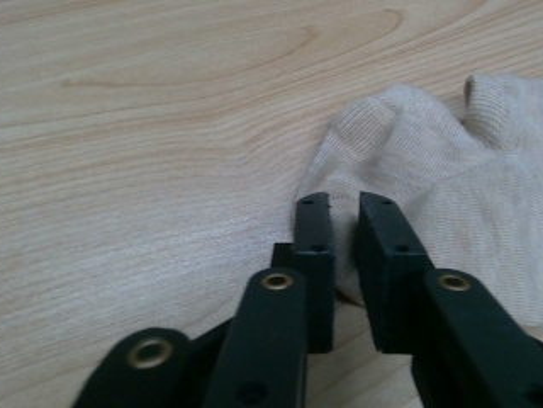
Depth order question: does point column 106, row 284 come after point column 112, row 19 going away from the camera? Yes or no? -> no
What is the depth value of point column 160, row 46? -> around 150 mm
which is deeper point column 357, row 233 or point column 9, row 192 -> point column 9, row 192
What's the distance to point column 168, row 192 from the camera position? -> around 121 mm
